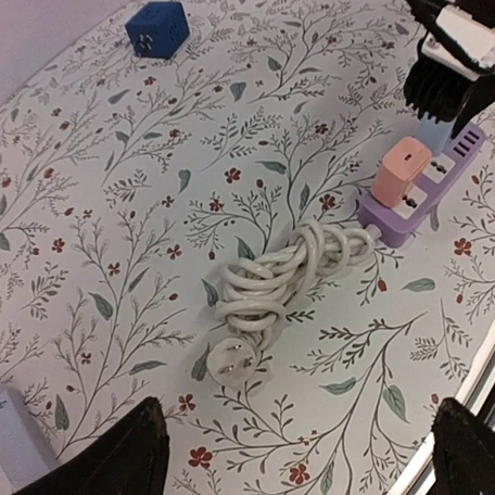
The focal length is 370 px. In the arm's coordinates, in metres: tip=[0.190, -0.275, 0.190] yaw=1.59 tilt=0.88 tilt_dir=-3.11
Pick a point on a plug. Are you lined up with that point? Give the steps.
Plug: pixel (232, 359)
Spot straight below the gripper: (302, 409)
Offset right in the image ≈ -0.050 m
Offset up in the image ≈ 0.036 m
Image right, in the arm's axes = (cos(yaw), sin(yaw)) = (cos(1.59), sin(1.59)) = (-0.019, 1.000)
Image up, in the arm's axes = (-sin(yaw), cos(yaw)) = (-1.000, -0.019)
Move = offset right × image right + offset up × image up = -0.050 × (-0.019, 1.000) + 0.036 × (-1.000, -0.019) = (-0.035, -0.051) m
New position = tip + move = (0.190, -0.275) + (-0.035, -0.051) = (0.155, -0.326) m
Distance to move = √((-0.035)² + (-0.051)²) = 0.062 m
Lined up (within 0.02 m)? 0.062 ≥ 0.02, so no
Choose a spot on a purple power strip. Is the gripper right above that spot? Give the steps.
Purple power strip: pixel (396, 221)
Spot straight below the gripper: (302, 409)
Offset right in the image ≈ 0.078 m
Offset up in the image ≈ 0.145 m
Image right, in the arm's axes = (cos(yaw), sin(yaw)) = (cos(1.59), sin(1.59)) = (-0.019, 1.000)
Image up, in the arm's axes = (-sin(yaw), cos(yaw)) = (-1.000, -0.019)
Move = offset right × image right + offset up × image up = 0.078 × (-0.019, 1.000) + 0.145 × (-1.000, -0.019) = (-0.146, 0.075) m
New position = tip + move = (0.190, -0.275) + (-0.146, 0.075) = (0.044, -0.200) m
Distance to move = √((-0.146)² + 0.075²) = 0.164 m
Lined up (within 0.02 m)? 0.164 ≥ 0.02, so no
